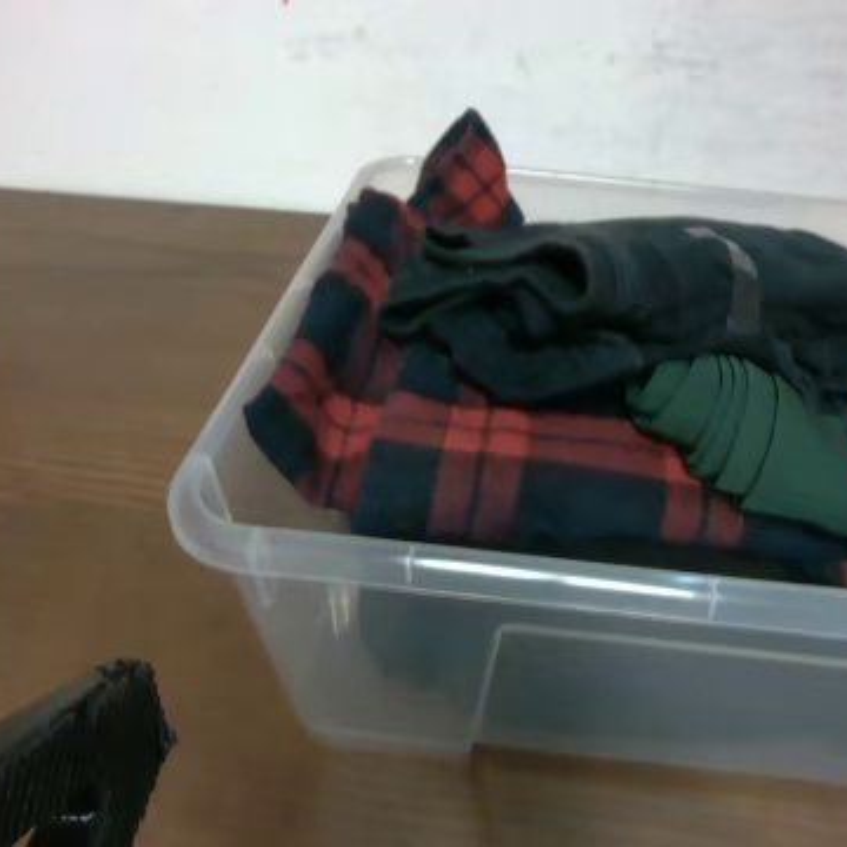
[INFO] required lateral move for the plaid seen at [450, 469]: left
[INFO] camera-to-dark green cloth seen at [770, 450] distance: 26 cm
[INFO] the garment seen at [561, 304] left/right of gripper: right
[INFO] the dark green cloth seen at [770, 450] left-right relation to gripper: right
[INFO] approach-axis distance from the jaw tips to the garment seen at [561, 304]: 17 cm
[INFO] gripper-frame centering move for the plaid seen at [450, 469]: left by 2 cm, then down by 5 cm
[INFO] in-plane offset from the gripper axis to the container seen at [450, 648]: left by 2 cm, then down by 10 cm
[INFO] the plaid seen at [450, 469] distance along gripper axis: 15 cm
